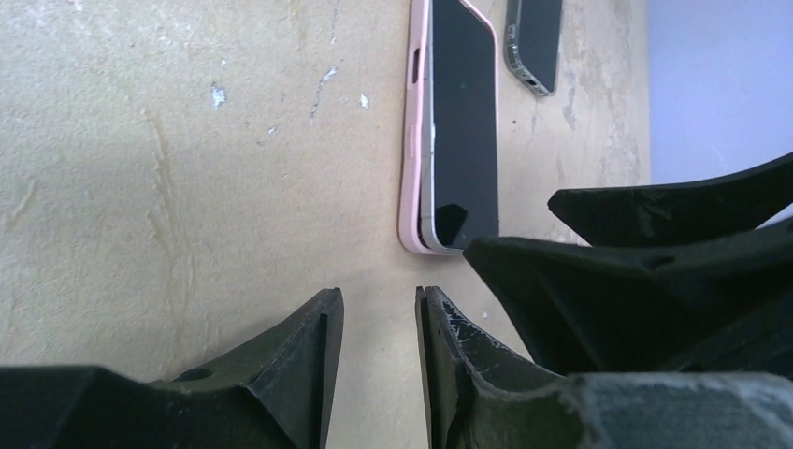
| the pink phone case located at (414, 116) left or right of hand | Right |
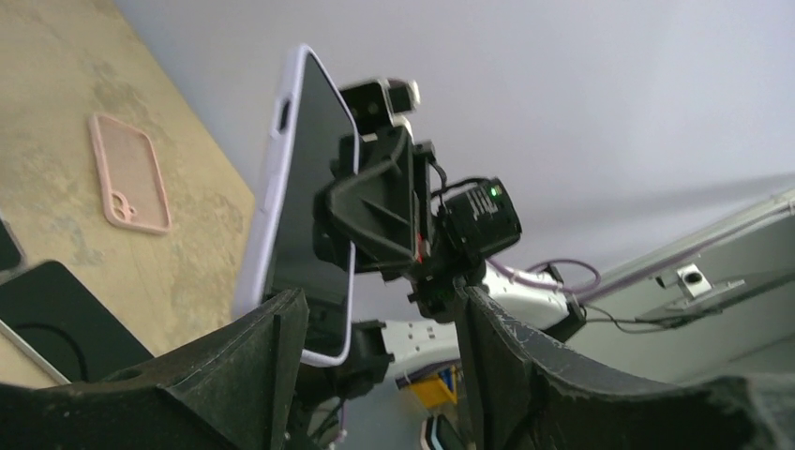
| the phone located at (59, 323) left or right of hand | Left |
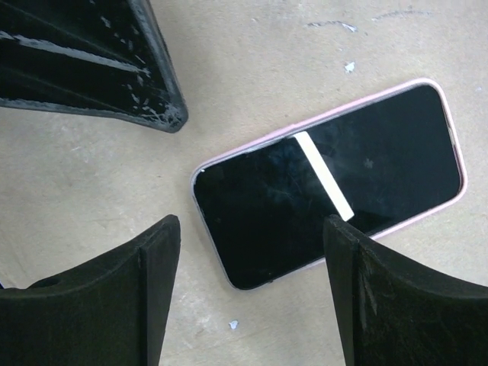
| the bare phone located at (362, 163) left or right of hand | Right |
